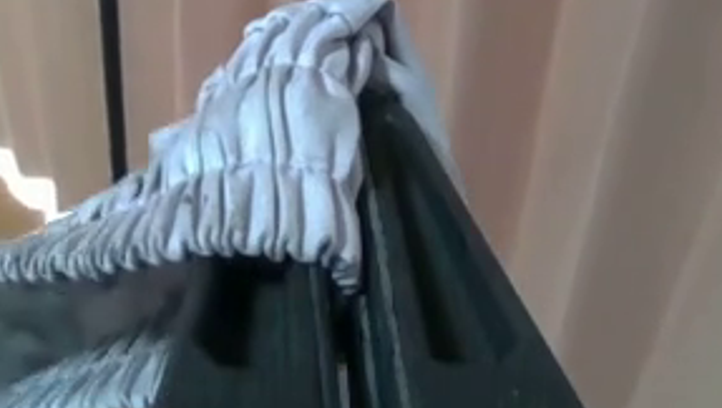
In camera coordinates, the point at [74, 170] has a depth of 58.7 in.
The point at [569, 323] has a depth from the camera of 41.0 in.
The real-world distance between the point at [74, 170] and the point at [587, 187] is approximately 37.8 in.
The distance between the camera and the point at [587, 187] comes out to 37.0 in.
